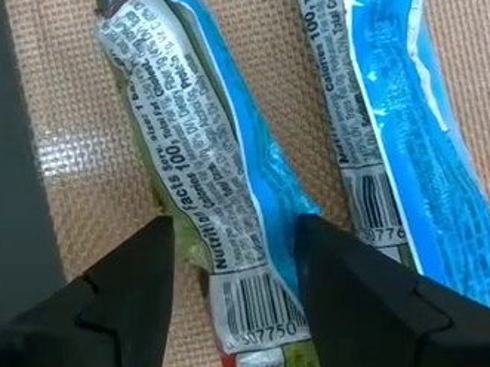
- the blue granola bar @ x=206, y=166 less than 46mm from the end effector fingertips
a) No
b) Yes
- b
